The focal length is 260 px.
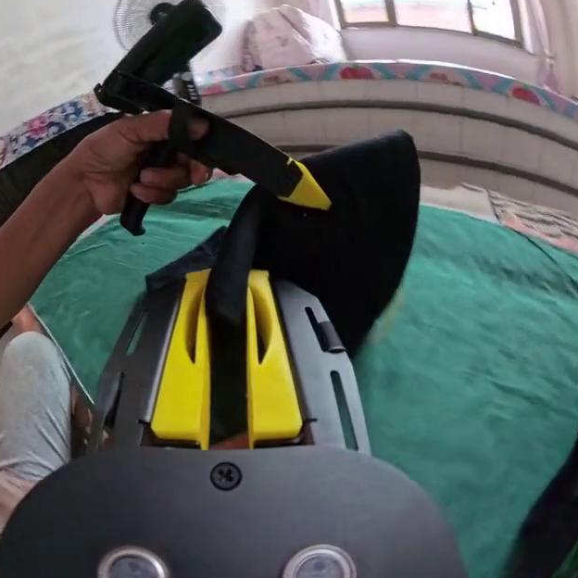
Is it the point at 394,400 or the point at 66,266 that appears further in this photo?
the point at 66,266

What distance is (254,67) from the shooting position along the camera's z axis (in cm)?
451.9

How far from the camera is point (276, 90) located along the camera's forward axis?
2906 mm

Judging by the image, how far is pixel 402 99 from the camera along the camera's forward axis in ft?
8.236

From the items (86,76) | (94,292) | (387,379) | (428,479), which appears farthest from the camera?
(86,76)

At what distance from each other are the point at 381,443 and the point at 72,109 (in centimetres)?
391.2

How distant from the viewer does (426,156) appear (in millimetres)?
2894

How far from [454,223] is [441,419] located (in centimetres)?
115.2

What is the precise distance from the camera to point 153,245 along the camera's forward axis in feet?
5.660

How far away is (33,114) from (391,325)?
3.955 meters

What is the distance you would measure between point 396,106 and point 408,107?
0.448ft

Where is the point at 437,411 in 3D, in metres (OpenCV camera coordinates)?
(0.542, 0.422, 0.804)

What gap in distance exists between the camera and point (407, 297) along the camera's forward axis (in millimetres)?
1163

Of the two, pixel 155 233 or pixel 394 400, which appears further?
pixel 155 233

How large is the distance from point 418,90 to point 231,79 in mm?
2468

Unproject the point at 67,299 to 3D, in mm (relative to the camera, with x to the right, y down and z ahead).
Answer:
(-1552, 90, 1386)

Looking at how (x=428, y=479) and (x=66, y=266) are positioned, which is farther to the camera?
(x=66, y=266)

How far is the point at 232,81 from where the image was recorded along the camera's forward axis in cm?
293.9

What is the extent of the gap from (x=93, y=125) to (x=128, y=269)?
90.72 inches

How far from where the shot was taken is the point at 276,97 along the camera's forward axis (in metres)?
2.991

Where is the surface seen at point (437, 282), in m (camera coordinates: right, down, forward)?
(0.737, -0.029, 1.199)

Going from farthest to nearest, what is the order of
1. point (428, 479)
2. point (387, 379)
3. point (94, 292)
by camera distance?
1. point (94, 292)
2. point (387, 379)
3. point (428, 479)

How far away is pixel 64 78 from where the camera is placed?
5.549 feet
